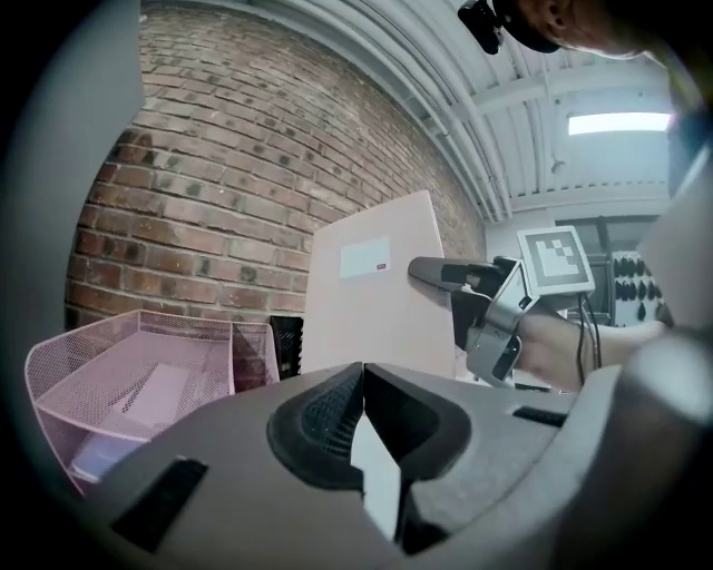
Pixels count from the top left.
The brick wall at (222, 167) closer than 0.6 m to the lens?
Yes.
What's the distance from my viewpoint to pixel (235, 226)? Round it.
0.34 m.
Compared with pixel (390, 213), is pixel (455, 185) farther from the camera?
Yes.
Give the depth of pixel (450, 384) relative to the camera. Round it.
0.07 m.
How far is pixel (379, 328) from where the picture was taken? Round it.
0.21 m.
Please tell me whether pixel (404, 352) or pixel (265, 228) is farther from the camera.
Pixel (265, 228).
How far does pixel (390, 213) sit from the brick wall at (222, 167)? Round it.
0.44 m.
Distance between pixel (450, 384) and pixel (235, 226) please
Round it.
0.48 m.
